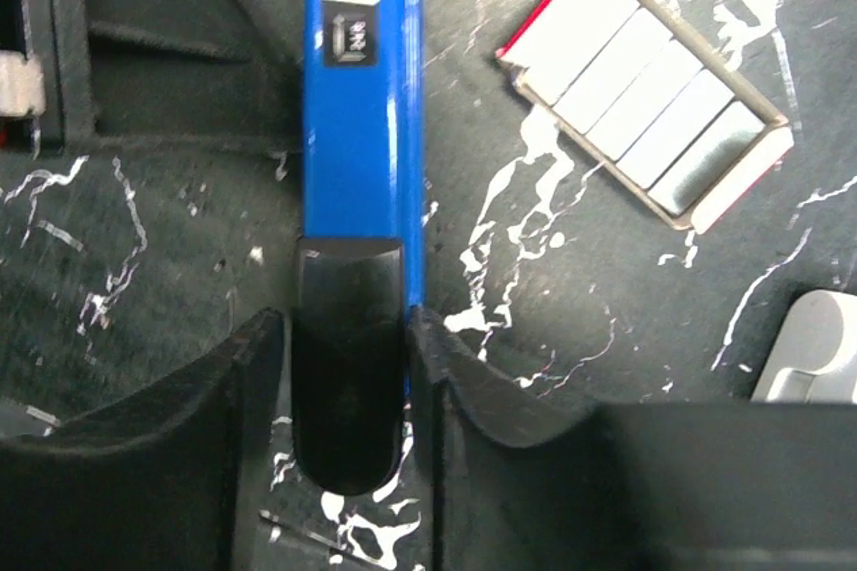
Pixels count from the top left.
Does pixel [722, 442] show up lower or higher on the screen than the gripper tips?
lower

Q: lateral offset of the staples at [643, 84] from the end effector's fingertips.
9 centimeters to the right

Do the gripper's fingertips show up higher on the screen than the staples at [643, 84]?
no

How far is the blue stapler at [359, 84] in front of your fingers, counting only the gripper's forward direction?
4 centimeters

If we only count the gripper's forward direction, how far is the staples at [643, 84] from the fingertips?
6 centimeters

